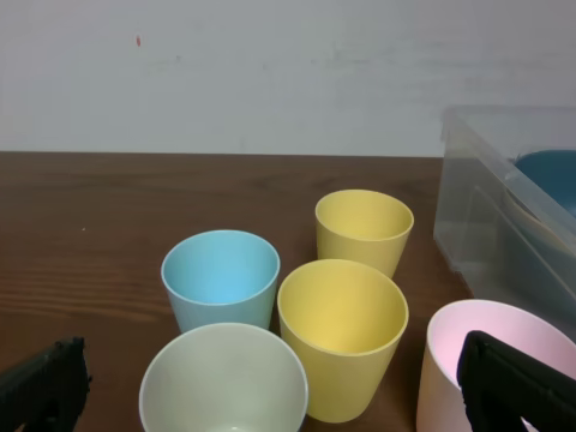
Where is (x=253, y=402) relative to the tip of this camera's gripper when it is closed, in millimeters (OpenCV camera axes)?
(-13, 74, 128)

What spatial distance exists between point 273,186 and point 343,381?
33.5cm

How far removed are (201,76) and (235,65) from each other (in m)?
0.05

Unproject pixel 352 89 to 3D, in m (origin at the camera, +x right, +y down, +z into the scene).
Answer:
(0.089, -0.179, 0.555)

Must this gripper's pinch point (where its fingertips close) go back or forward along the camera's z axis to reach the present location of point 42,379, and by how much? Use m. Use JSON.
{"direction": "back", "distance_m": 0.021}

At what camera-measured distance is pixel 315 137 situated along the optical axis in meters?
0.59

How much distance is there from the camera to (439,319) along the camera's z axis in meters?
0.23

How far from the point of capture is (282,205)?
1.580 feet

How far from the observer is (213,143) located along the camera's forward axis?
0.59 m

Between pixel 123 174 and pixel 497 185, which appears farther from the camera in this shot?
pixel 123 174

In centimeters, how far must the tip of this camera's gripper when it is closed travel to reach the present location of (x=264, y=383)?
13.1

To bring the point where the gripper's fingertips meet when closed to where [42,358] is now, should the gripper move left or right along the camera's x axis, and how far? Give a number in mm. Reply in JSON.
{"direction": "left", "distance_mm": 43}

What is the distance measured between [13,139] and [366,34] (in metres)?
0.55

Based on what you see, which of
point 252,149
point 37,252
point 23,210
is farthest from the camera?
point 252,149

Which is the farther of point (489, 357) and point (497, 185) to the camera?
point (497, 185)

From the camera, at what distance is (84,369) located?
92mm

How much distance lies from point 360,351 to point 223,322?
105 mm

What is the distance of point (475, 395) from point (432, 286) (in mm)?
311

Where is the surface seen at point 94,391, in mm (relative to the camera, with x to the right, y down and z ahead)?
(-135, 123, 262)

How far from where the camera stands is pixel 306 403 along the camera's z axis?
173 mm

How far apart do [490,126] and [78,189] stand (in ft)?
1.60

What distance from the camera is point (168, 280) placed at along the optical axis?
24.6cm

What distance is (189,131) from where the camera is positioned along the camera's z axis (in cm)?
58.4

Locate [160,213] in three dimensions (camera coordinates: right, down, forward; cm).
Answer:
(-15.3, -0.4, 45.6)

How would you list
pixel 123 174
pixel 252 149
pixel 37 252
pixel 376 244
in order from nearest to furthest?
1. pixel 376 244
2. pixel 37 252
3. pixel 123 174
4. pixel 252 149

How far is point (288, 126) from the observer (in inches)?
22.96

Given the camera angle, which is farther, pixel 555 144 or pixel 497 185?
pixel 555 144
